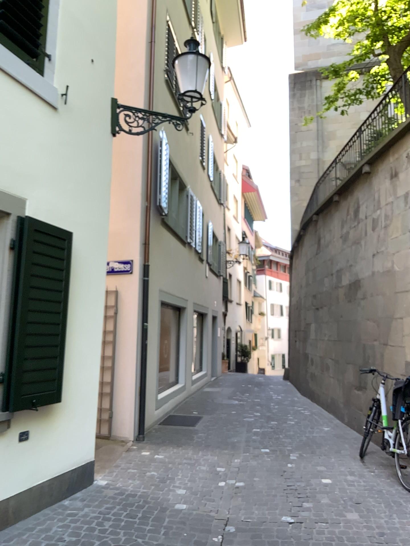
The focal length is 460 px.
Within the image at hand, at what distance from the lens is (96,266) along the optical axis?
4.79 metres

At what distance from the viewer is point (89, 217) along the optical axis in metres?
4.73

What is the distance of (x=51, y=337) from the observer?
3914 mm

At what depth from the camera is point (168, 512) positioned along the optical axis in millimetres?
3977

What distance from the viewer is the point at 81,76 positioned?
4.59 metres

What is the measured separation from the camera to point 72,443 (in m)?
4.33

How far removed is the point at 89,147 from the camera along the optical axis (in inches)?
189

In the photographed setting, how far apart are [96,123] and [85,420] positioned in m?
3.10

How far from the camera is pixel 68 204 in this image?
14.3ft

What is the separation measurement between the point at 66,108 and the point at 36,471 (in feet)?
10.7

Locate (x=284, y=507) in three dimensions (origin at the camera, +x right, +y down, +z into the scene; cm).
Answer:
(70, 211, 409)

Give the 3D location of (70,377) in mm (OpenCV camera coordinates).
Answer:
(-1280, 1004, 4344)

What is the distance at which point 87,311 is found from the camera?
459cm

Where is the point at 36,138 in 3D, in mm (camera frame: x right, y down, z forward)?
(-1448, -1135, 3924)

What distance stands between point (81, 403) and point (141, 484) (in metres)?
1.03

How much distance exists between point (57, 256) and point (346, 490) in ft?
11.5
